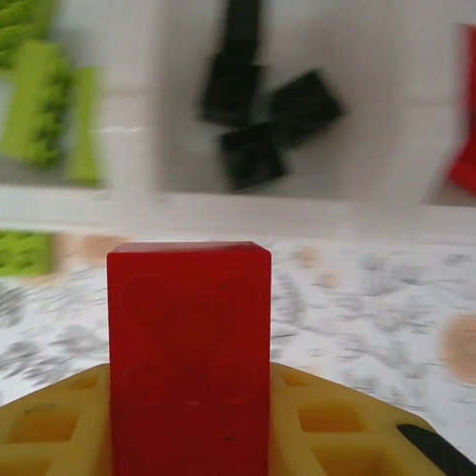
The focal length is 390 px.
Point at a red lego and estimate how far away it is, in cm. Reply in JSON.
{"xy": [190, 302], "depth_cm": 7.2}
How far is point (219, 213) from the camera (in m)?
0.189
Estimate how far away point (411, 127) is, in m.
0.150
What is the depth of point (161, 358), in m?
0.073
